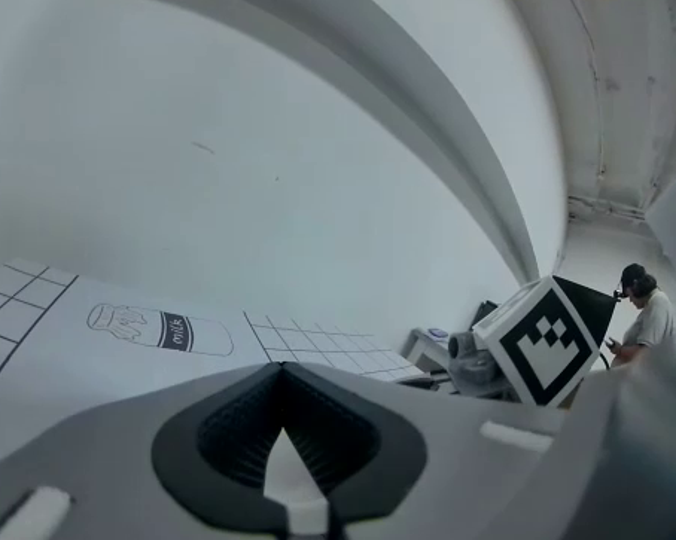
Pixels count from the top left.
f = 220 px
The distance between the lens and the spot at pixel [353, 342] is 52.7 cm.
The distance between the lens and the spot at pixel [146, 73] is 23.6 cm.
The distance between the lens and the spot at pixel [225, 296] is 47.7 cm.
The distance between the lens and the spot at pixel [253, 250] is 48.5 cm.
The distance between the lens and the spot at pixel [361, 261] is 68.8 cm.
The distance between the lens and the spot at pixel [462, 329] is 140.3 cm.
